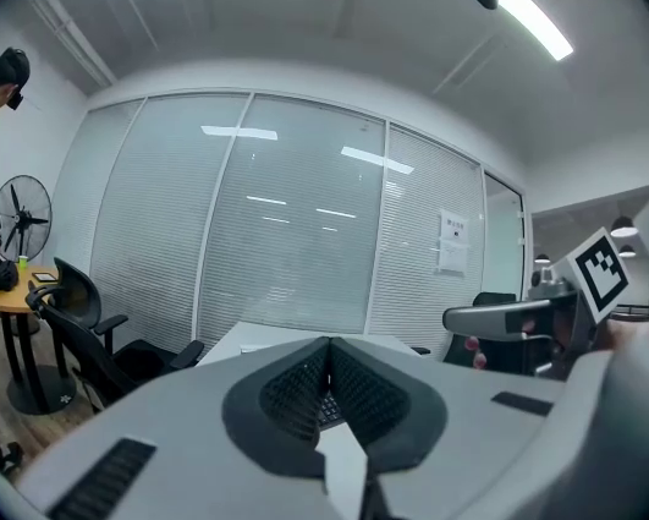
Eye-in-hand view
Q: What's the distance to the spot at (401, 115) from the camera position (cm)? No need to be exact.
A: approx. 126 centimetres
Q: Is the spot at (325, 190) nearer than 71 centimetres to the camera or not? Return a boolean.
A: false
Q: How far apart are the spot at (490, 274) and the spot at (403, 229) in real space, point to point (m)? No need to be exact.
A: approx. 1.07 metres
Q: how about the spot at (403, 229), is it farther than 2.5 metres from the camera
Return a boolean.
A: false
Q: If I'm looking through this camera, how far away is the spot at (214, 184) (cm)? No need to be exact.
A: approx. 103 centimetres
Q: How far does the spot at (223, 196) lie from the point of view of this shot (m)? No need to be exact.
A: approx. 1.04 metres
